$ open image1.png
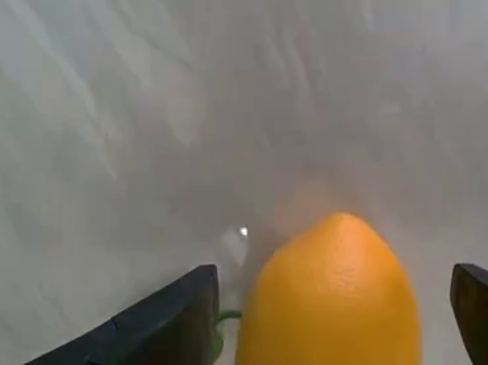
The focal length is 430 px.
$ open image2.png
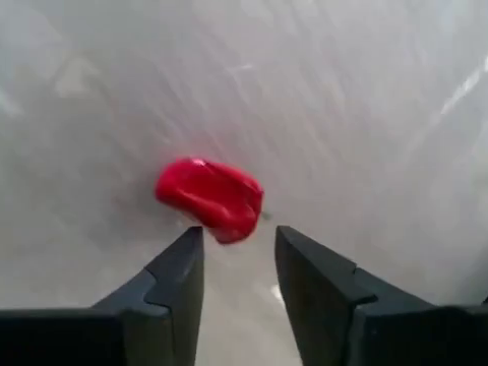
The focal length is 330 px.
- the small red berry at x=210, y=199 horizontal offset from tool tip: Left 12 mm
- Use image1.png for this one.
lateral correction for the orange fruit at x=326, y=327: Left 4 mm
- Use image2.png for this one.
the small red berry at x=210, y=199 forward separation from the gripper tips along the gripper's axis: 6 mm
